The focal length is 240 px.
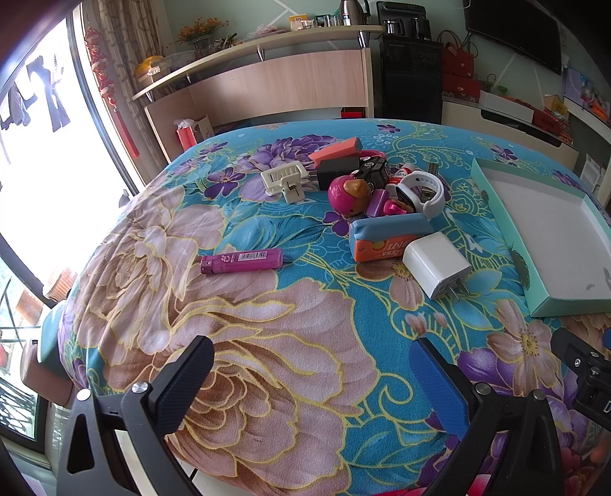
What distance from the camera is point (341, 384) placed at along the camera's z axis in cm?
13.5

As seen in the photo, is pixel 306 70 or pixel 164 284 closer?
pixel 164 284

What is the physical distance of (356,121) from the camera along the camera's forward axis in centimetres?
40.5

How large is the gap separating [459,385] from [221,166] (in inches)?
16.44

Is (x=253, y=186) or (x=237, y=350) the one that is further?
(x=253, y=186)

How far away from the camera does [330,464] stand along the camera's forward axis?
4.07 inches

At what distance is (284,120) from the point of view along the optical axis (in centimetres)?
148.1

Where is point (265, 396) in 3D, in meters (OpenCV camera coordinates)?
(-0.029, 0.084, 0.137)

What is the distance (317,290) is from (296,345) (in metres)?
0.05

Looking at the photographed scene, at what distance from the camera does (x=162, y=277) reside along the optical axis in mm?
219

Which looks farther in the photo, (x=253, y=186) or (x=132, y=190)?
(x=132, y=190)

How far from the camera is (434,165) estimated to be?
0.26 metres

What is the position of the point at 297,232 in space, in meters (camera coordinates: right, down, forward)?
(-0.012, -0.035, 0.224)

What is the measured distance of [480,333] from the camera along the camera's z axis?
135 mm

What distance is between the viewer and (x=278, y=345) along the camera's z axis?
157 mm

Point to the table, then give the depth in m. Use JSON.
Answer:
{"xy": [267, 382], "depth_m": 0.143}

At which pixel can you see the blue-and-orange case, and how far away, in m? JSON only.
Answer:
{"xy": [386, 237], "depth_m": 0.170}

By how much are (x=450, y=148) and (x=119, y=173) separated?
69.22 inches

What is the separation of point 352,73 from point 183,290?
4.821 ft
